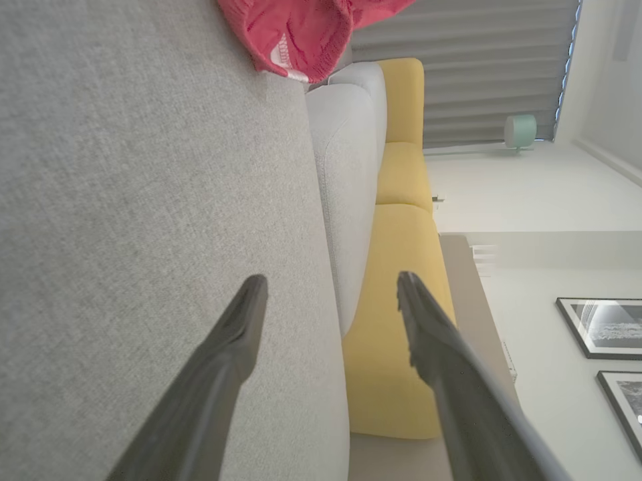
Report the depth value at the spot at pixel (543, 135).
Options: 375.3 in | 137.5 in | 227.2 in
137.5 in
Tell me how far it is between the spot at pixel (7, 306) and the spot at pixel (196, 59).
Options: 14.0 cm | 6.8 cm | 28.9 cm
14.0 cm
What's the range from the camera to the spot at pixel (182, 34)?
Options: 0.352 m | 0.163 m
0.163 m
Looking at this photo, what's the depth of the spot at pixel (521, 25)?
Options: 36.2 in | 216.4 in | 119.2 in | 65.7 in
119.2 in
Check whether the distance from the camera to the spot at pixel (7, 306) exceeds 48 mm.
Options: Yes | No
Yes
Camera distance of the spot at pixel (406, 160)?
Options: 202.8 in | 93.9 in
93.9 in
